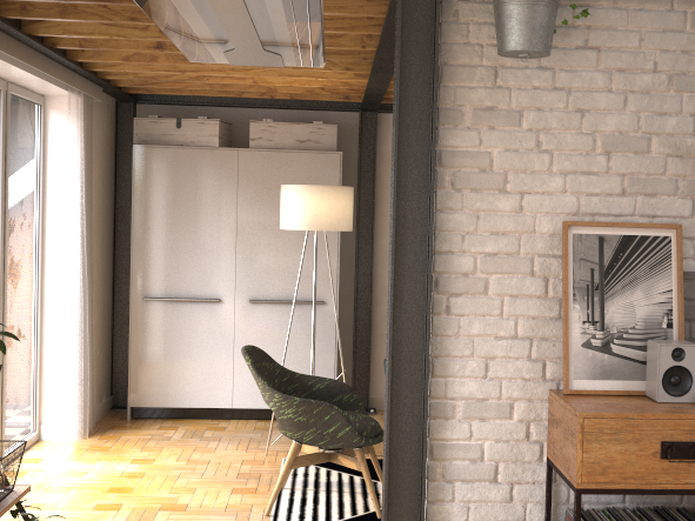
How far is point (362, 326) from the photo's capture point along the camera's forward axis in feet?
26.9

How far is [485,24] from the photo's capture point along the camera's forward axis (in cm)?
349

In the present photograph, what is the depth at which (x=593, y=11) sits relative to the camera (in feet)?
11.5

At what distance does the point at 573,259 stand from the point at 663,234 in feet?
1.08

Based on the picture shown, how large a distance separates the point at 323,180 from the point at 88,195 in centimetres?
167

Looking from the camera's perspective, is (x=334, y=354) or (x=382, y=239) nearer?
(x=334, y=354)

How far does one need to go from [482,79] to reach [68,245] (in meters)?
3.83

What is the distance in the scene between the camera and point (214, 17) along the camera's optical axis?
159 cm

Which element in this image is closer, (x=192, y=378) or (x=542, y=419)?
(x=542, y=419)

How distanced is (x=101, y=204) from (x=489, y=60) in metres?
4.74

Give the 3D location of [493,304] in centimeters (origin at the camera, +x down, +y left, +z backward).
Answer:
(15, -50, -353)

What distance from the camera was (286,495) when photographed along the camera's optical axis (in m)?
5.72

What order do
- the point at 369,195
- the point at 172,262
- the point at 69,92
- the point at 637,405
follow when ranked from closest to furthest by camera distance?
the point at 637,405 < the point at 69,92 < the point at 172,262 < the point at 369,195

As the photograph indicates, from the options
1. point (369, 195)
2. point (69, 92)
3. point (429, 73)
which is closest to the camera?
point (429, 73)

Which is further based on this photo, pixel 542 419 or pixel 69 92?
pixel 69 92

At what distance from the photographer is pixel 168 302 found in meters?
7.68

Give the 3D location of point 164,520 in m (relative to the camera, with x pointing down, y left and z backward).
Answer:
(1.29, 0.90, -5.24)

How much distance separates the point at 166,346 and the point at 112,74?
2.01m

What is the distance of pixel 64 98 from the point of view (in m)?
6.93

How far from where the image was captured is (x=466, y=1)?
349 cm

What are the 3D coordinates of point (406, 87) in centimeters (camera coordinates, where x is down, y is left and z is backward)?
(-58, -20, -346)

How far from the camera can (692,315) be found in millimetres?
3525

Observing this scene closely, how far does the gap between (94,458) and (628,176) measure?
4.20m
